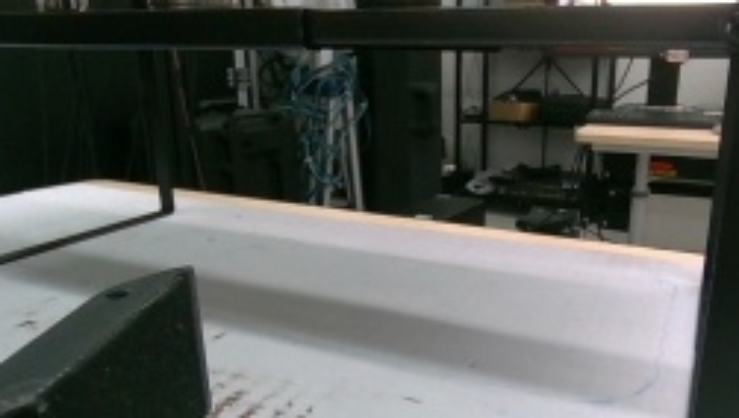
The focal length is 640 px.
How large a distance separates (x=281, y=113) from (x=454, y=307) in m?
1.95

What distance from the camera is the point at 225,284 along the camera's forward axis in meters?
0.39

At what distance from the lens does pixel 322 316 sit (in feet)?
1.11

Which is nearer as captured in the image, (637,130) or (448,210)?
(637,130)

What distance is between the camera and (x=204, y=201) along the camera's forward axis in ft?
1.99

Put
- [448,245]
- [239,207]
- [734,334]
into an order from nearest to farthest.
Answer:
[734,334] < [448,245] < [239,207]

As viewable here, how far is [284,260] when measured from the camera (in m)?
0.43

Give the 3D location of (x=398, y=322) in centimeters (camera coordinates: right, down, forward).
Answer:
(1.6, 5.8, 32.7)

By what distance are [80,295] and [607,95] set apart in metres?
2.88

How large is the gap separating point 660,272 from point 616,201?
93.97 inches

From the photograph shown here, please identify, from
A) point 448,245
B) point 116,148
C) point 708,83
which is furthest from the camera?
point 708,83

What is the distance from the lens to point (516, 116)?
3020 mm

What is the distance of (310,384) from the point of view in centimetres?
26.9

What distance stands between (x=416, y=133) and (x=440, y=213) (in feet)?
2.57

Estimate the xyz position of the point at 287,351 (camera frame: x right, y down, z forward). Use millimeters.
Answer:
(-37, 67, 301)

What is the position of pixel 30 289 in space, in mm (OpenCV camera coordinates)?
(-193, 48, 394)

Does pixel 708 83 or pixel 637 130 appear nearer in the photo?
pixel 637 130

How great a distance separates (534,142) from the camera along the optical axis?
3.30 meters

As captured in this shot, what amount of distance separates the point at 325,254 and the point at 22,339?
7.15 inches

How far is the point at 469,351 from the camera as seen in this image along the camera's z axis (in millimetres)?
291

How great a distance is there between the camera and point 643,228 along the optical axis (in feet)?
5.42

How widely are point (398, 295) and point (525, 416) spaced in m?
0.14
